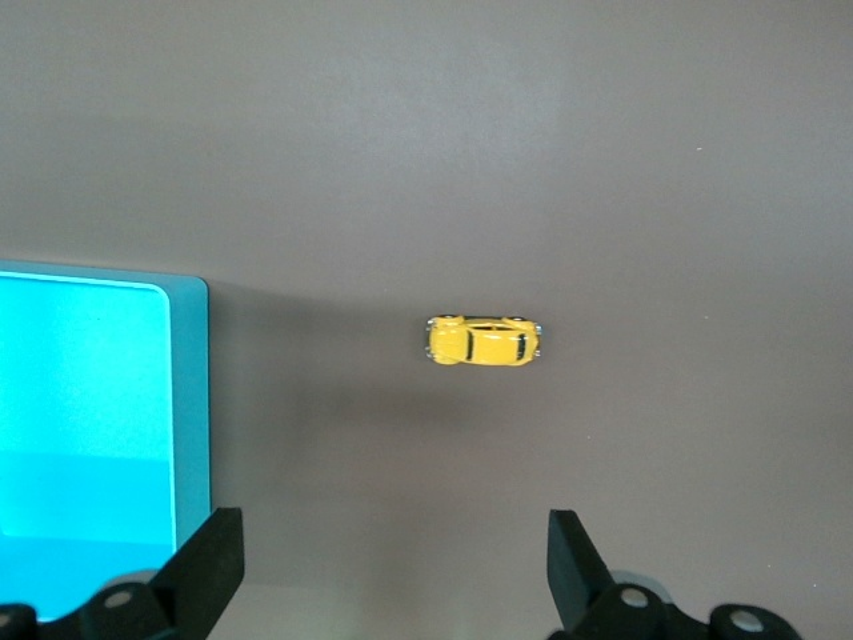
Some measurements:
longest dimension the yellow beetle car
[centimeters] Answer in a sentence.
That's around 10.4 cm.
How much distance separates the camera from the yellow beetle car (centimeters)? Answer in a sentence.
The yellow beetle car sits about 45.5 cm away.
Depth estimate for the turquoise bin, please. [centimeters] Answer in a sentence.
It's about 45.9 cm away.
